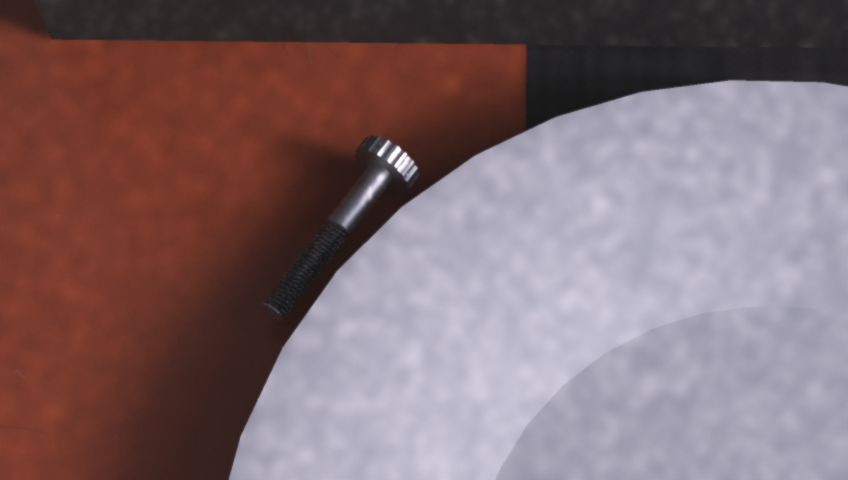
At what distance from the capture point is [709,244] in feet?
1.005

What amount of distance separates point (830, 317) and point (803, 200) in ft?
0.082

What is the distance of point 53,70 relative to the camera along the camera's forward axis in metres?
0.338

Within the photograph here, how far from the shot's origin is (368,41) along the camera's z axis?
1.112ft

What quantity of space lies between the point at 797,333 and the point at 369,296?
0.289ft

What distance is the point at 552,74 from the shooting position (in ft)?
1.099

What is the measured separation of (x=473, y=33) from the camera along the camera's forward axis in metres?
0.335

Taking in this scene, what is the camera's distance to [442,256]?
0.986 feet

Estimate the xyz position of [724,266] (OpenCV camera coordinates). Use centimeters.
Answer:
(6.2, 0.5, 30.6)

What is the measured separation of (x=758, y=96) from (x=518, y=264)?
6.4 centimetres

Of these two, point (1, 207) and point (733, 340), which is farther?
point (1, 207)

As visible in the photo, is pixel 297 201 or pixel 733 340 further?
pixel 297 201

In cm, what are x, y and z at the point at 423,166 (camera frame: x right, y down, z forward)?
(0.0, -1.6, 32.6)

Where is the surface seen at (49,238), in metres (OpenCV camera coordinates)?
(-0.081, 0.000, 0.319)

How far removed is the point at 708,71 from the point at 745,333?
66 mm

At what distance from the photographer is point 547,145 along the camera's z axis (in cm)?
31.0

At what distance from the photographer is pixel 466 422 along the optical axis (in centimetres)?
29.1

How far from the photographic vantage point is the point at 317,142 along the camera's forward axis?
0.329 m

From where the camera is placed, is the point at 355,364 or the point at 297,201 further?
the point at 297,201

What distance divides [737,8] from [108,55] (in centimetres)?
14.3

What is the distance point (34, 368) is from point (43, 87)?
0.068 meters
